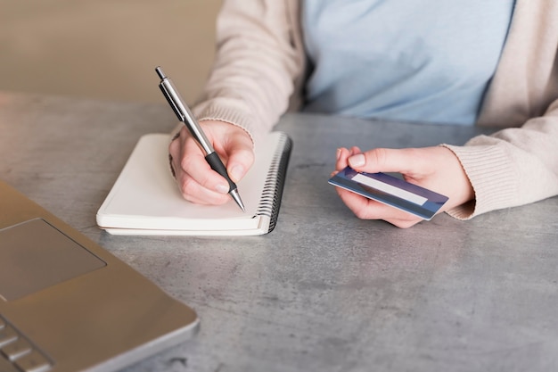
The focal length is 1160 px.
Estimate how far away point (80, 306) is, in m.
0.766
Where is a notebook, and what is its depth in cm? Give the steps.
Pixel: (179, 216)
Opposite edges: (101, 205), (283, 186)
Size in the image = √((283 − 101)² + (205 − 186)²) = 183 px
True size ≈ 14.2 cm
Depth = focal length × true size ÷ size in the image = 1160 × 14.2 ÷ 183 = 90.0 cm
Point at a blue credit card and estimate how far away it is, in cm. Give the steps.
Pixel: (390, 192)
Opposite edges: (332, 177), (441, 206)
Size in the image = √((441 − 332)² + (206 − 177)²) = 113 px
True size ≈ 8.4 cm
Depth = focal length × true size ÷ size in the image = 1160 × 8.4 ÷ 113 = 86.2 cm
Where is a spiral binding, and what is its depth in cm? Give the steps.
Pixel: (275, 182)
Opposite edges: (267, 232), (285, 134)
Size in the image = √((285 − 267)² + (232 − 134)²) = 100 px
True size ≈ 7.9 cm
Depth = focal length × true size ÷ size in the image = 1160 × 7.9 ÷ 100 = 91.6 cm
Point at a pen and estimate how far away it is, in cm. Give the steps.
Pixel: (196, 131)
Opposite edges: (155, 69), (242, 210)
Size in the image = √((242 − 155)² + (210 − 69)²) = 166 px
True size ≈ 12.8 cm
Depth = focal length × true size ÷ size in the image = 1160 × 12.8 ÷ 166 = 89.4 cm
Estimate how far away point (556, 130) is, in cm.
95.6
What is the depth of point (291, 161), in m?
0.994
